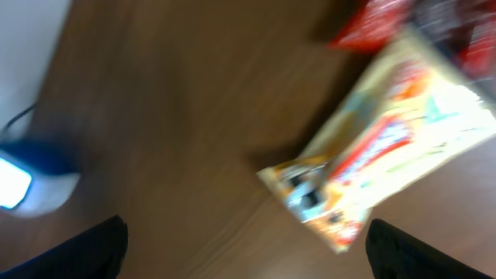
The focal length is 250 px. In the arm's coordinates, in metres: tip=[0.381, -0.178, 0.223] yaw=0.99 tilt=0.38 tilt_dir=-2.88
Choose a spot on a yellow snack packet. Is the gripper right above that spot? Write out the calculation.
Yellow snack packet: at (380, 163)
Going straight down, the gripper lands at: (299, 135)
Gap right in the image ≈ 0.084 m
Gap up in the image ≈ -0.017 m
Image right, in the arm's axes = (cos(yaw), sin(yaw)) = (cos(0.99), sin(0.99)) = (0.549, 0.836)
Image up, in the arm's axes = (-sin(yaw), cos(yaw)) = (-0.836, 0.549)
Move = gap right * image right + gap up * image up = 0.084 * (0.549, 0.836) + (-0.017) * (-0.836, 0.549) = (0.060, 0.061) m
Target = tip + move = (0.381, -0.178) + (0.060, 0.061) = (0.441, -0.117) m
Distance to move = sqrt(0.060^2 + 0.061^2) = 0.086 m
Lined up (within 0.02 m)? 0.086 >= 0.02, so no
